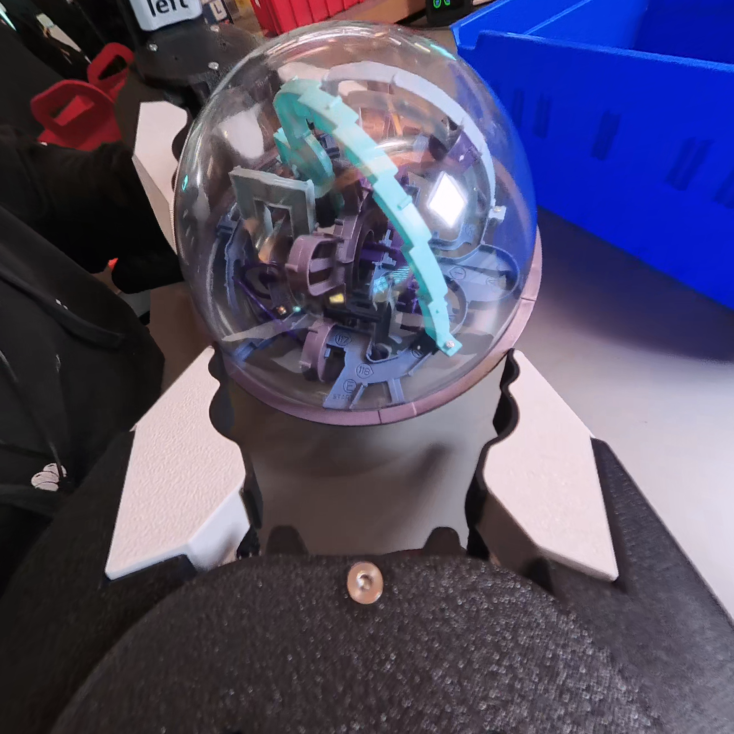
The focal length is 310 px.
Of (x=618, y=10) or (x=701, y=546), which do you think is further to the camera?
(x=618, y=10)

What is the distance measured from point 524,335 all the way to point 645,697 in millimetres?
182

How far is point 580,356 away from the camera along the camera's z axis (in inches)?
7.17

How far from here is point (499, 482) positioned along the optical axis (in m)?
0.070

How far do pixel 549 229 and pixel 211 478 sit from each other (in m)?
0.277

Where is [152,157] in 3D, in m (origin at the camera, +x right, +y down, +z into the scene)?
(-0.106, -0.104, 0.153)

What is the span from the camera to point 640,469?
0.147 metres

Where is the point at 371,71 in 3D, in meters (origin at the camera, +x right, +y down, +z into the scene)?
(0.002, -0.094, 0.098)

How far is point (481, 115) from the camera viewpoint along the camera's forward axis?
0.333ft

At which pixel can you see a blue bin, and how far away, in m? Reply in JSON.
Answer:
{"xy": [636, 131], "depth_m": 0.162}

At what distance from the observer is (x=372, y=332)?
10.9 centimetres

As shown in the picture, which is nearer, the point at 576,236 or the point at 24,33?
the point at 576,236

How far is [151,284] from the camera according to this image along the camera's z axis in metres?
0.329

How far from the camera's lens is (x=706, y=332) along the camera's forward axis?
0.171 meters

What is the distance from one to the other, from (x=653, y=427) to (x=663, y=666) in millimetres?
150

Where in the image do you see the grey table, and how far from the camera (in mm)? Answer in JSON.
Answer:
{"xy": [620, 397], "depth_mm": 166}

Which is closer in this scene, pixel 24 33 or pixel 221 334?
pixel 221 334

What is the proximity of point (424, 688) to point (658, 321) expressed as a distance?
0.745 ft

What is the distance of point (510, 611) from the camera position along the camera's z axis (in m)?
0.046
